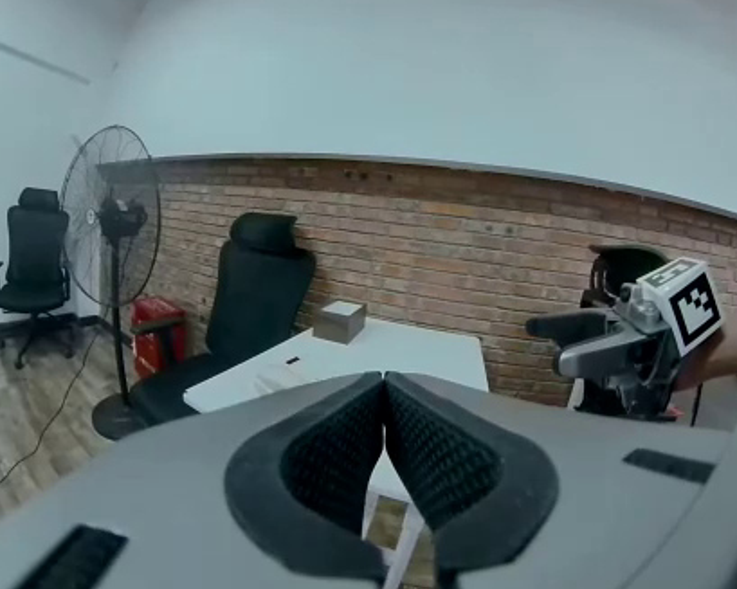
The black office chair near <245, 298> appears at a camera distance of 119.2 cm.
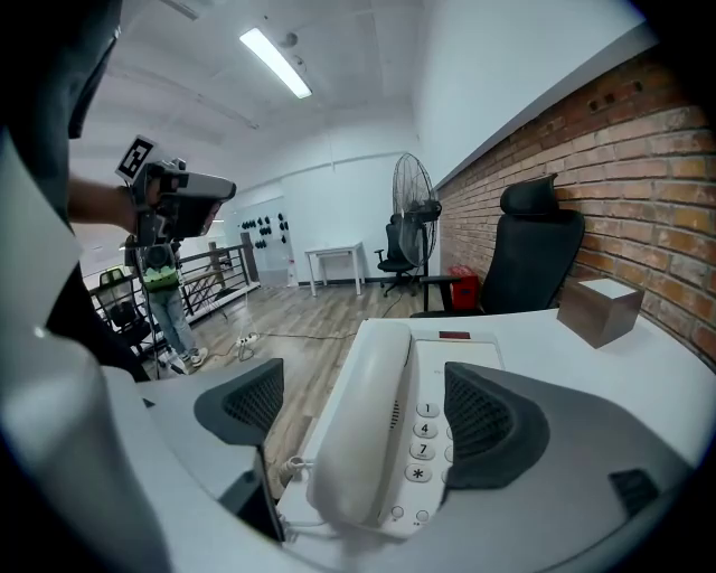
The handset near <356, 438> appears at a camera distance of 10.3 cm.
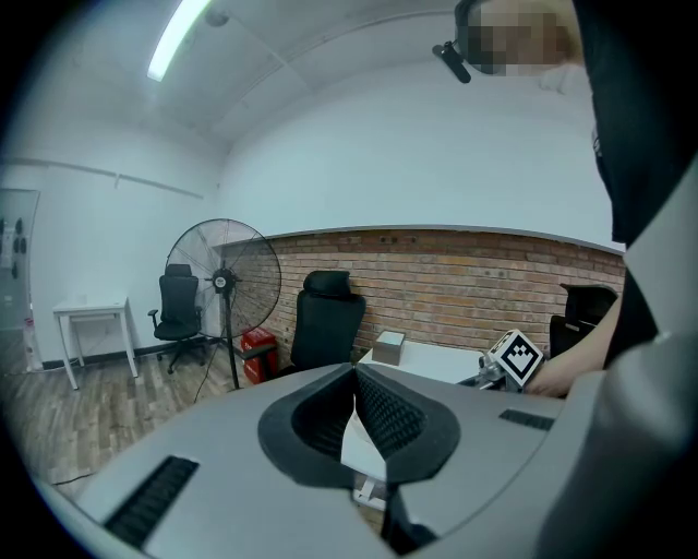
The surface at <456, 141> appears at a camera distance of 69.0 cm.
